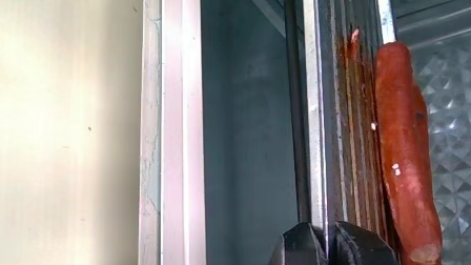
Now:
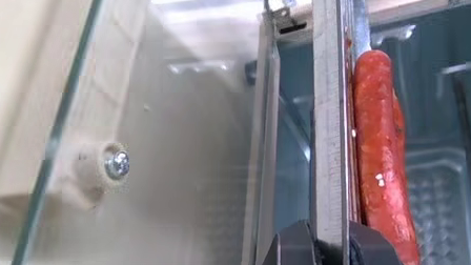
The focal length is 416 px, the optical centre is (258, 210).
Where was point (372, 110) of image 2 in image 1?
moved
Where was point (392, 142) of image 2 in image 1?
moved
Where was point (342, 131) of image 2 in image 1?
moved
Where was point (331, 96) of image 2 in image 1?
moved
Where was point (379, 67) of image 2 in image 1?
moved
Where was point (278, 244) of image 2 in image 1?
on the gripper
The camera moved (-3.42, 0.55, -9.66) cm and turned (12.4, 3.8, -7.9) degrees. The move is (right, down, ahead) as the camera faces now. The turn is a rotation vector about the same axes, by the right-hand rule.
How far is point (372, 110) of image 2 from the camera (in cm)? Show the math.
Match in image 1: it moved, so can't triangulate
Depth ≈ 11.0 cm
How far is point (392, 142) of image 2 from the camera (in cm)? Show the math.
Match in image 1: it moved, so can't triangulate
Depth ≈ 10.8 cm
